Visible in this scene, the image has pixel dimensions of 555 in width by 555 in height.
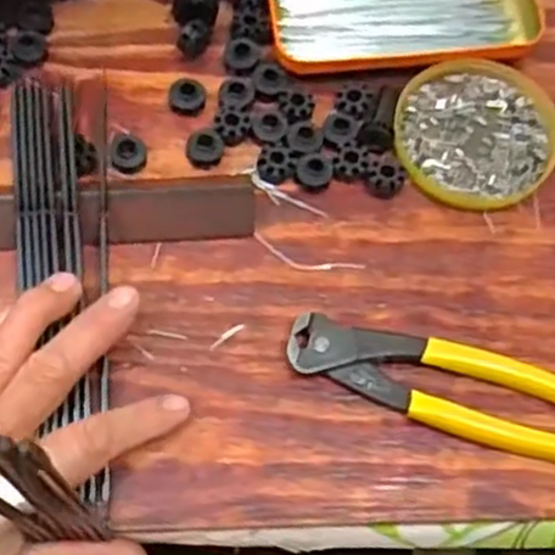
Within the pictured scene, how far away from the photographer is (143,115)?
472 mm

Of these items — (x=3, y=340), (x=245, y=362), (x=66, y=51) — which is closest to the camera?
(x=3, y=340)

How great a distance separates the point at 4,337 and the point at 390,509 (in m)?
0.186

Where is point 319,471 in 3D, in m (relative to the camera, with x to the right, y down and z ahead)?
(0.019, 0.088, 0.395)

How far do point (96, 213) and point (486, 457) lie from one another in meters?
0.216

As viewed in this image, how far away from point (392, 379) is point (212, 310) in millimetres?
91

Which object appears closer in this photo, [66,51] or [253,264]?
[253,264]

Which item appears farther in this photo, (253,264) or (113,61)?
(113,61)

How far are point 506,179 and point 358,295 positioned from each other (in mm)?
102

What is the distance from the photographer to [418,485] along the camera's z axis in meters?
0.397

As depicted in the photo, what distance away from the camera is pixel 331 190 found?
0.456 metres

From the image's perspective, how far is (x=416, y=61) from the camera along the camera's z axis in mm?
486

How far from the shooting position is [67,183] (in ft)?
1.389

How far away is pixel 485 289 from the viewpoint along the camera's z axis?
0.442 m

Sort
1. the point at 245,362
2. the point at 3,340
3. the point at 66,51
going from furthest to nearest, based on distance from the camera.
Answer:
the point at 66,51, the point at 245,362, the point at 3,340

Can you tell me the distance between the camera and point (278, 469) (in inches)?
15.55

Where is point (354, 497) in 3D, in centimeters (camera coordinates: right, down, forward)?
(3.4, 9.8, 39.1)

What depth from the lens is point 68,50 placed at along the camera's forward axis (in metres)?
0.480

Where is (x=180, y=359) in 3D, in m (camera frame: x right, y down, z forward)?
(-0.046, 0.039, 0.411)

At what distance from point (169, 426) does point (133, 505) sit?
0.126ft

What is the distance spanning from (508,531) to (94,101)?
29.1 centimetres

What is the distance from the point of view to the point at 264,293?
431 millimetres
